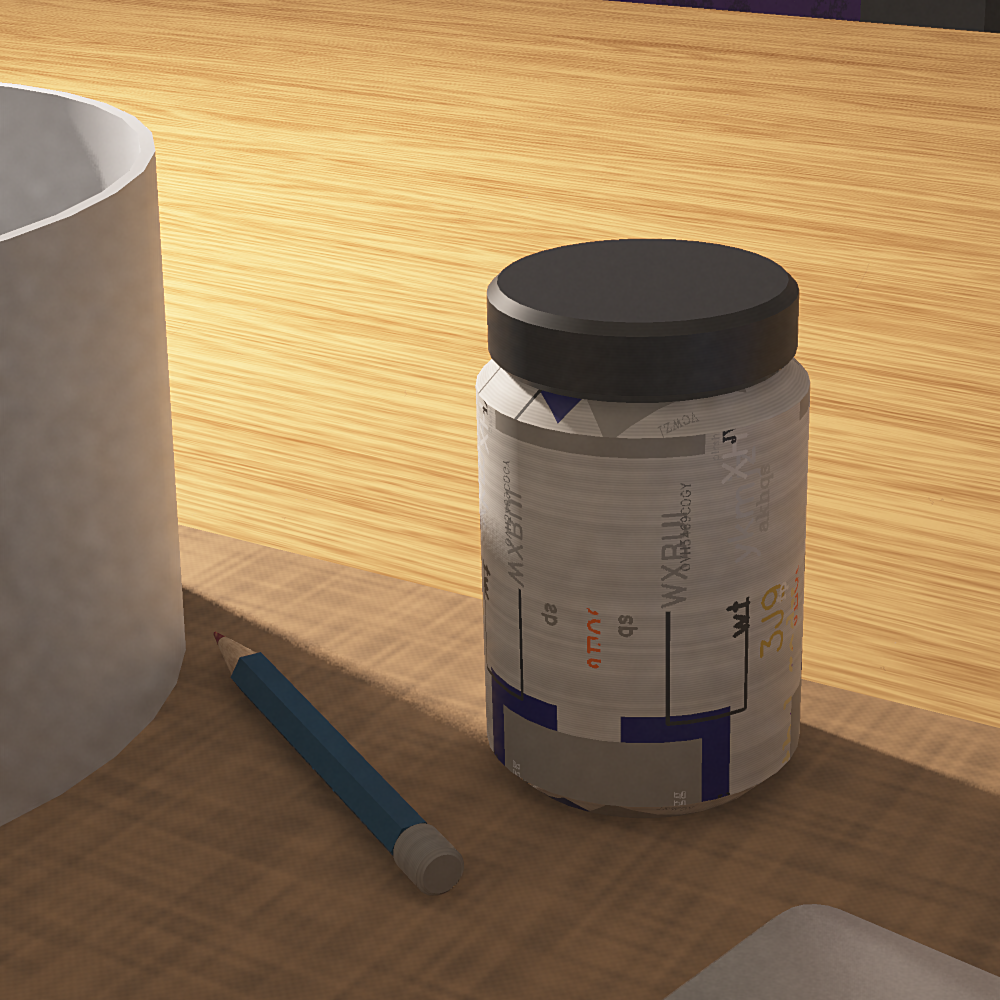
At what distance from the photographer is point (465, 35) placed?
1.193 meters

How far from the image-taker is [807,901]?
39.2 cm

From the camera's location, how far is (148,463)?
0.449m

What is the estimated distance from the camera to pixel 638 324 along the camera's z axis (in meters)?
0.380

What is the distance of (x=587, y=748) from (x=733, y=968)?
68 mm

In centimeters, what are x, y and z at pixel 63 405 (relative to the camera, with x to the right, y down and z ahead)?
(-8.3, -1.8, 41.2)

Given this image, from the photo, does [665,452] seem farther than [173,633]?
No

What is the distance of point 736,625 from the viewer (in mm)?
402

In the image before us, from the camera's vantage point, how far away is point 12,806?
42.5cm

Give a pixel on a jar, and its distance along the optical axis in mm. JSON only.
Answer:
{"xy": [643, 523], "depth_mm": 390}

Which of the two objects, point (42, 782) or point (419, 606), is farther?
point (419, 606)

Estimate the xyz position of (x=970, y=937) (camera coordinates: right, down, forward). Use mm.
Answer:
(82, 77, 380)

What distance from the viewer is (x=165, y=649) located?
468 millimetres

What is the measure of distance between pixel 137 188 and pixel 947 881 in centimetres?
20.5

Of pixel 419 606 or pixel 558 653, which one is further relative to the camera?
pixel 419 606

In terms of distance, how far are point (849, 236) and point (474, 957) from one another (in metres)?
0.476

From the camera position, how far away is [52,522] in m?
0.415

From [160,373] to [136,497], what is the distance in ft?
0.097
